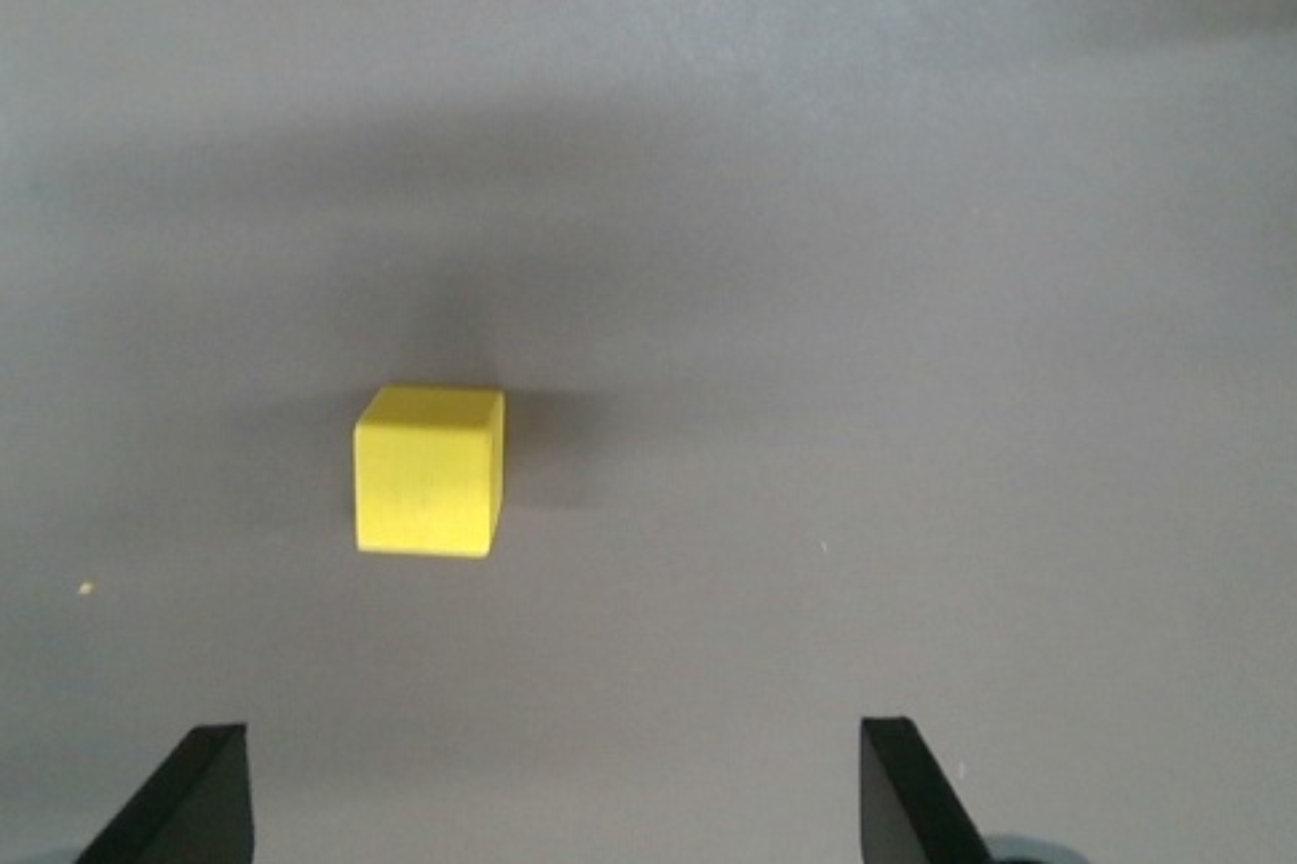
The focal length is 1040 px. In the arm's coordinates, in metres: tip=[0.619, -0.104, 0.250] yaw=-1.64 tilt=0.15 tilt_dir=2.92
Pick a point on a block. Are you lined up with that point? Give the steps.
Block: at (426, 472)
Going straight down, the gripper lands at: (604, 347)
Offset right in the picture ~ -0.063 m
Offset up in the picture ~ -0.033 m
Picture right, in the arm's axes = (cos(yaw), sin(yaw)) = (cos(-1.64), sin(-1.64)) = (-0.069, -0.998)
Picture up, in the arm's axes = (-sin(yaw), cos(yaw)) = (0.998, -0.069)
Move = offset right * picture right + offset up * picture up = -0.063 * (-0.069, -0.998) + (-0.033) * (0.998, -0.069) = (-0.029, 0.065) m
Target = tip + move = (0.619, -0.104) + (-0.029, 0.065) = (0.590, -0.039) m
Length of the move = sqrt((-0.029)**2 + 0.065**2) = 0.071 m
Lined up (within 0.02 m)? 0.071 >= 0.02, so no
